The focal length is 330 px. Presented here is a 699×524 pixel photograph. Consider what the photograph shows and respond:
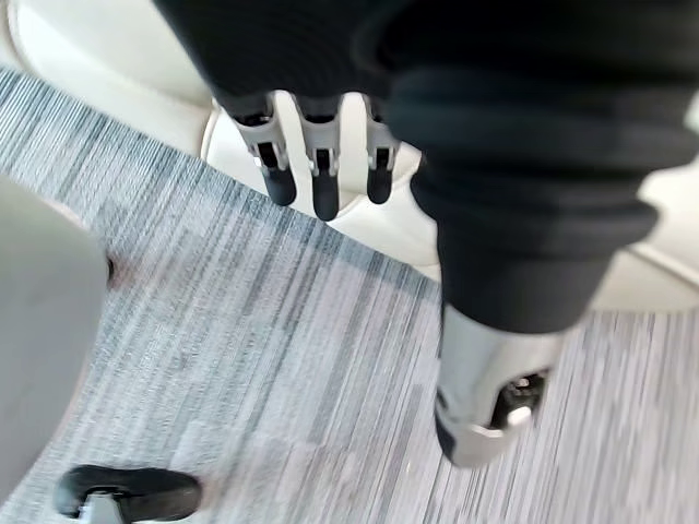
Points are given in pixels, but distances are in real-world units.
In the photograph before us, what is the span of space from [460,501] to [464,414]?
0.954m

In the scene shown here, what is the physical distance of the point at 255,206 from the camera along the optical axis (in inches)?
24.75

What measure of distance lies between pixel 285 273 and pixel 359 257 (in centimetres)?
16.9

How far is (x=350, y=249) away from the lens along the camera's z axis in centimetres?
71.4

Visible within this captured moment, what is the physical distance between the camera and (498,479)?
817mm

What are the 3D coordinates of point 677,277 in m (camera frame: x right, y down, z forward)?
(0.374, 0.012, 0.390)

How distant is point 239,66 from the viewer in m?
0.072

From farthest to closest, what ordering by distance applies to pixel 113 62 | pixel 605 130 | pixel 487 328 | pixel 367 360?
pixel 367 360, pixel 113 62, pixel 487 328, pixel 605 130

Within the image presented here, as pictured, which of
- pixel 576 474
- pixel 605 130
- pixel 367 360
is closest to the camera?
pixel 605 130

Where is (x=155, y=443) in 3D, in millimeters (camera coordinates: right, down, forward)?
(-331, 286, 538)

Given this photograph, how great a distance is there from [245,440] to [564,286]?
0.664 metres

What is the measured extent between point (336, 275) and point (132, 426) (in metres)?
0.428

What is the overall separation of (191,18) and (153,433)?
2.125 feet

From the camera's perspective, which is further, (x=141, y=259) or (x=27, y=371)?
(x=141, y=259)

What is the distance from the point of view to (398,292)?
2.515 ft

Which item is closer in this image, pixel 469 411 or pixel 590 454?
pixel 469 411

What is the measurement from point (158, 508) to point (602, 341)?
119.0 centimetres

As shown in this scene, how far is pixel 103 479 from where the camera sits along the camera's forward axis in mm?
488

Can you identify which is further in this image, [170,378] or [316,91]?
[170,378]

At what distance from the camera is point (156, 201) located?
56.1cm

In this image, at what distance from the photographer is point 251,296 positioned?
0.616 metres

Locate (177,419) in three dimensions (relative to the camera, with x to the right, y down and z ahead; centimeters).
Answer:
(-30.4, 25.3, 55.3)

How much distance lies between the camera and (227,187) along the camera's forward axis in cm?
60.9
